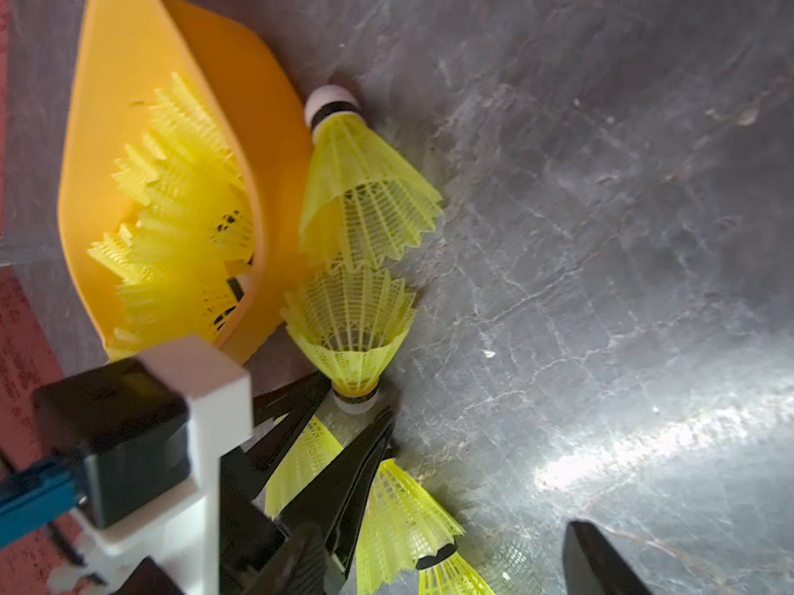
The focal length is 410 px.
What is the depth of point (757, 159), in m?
0.129
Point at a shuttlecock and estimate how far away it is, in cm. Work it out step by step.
Position in the image: (366, 168)
Opposite edges: (309, 173), (424, 179)
Span in the image = sqrt((424 - 309)^2 + (179 - 173)^2) = 115 px
True span: about 4.8 cm
Distance = focal length * true span / span in the image = 410 * 4.8 / 115 = 17.1 cm
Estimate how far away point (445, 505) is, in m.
0.248
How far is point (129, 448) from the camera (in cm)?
10.6
